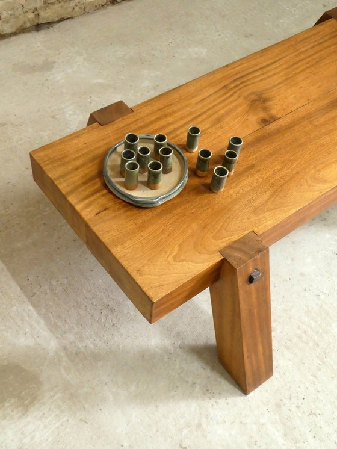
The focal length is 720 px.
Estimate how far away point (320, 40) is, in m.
2.73
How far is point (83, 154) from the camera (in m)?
2.22
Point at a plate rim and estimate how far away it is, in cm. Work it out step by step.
Location: (139, 198)
Endpoints: (103, 177), (186, 180)
Size in pixels = √((186 - 103)² + (180 - 177)²) = 83 px
Real size ≈ 24.5 cm
Distance from the camera = focal length · real size / size in pixels = 720 · 24.5 / 83 = 212.5 cm
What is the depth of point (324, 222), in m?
2.79
